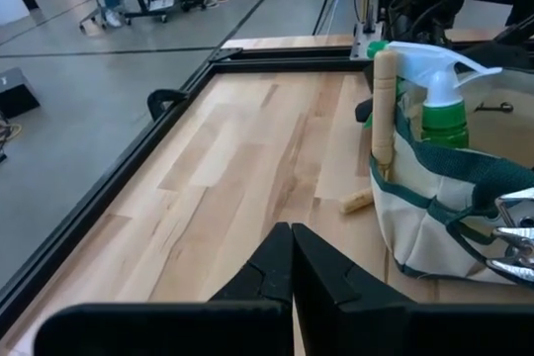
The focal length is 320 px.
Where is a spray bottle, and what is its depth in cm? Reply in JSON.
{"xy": [427, 60], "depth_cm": 22.2}
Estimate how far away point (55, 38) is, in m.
4.209
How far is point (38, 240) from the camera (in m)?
1.669
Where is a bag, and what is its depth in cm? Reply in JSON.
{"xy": [444, 183], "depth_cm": 21.1}
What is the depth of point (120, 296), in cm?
33.8
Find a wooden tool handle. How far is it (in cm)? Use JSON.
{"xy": [385, 59], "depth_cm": 22.7}
